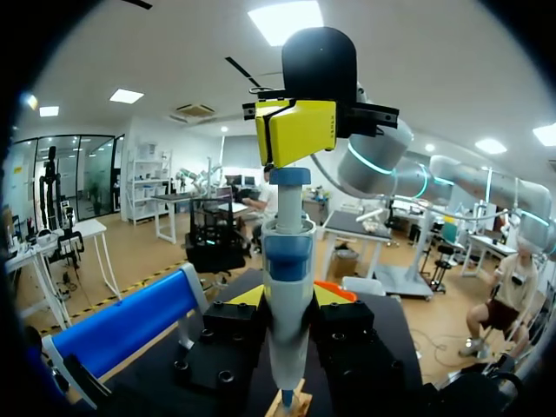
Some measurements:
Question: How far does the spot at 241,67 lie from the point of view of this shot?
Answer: 1781mm

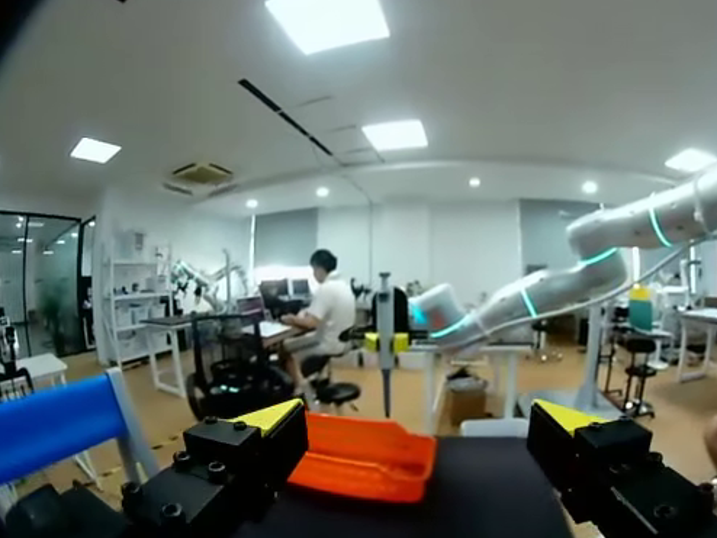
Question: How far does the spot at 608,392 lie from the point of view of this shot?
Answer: 1973mm

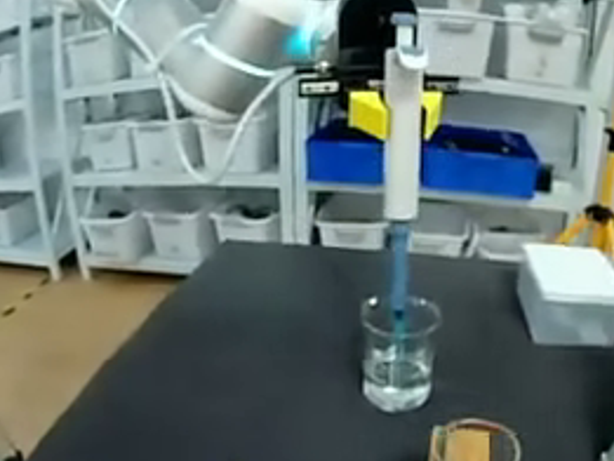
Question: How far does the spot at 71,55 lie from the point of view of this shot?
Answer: 2025mm

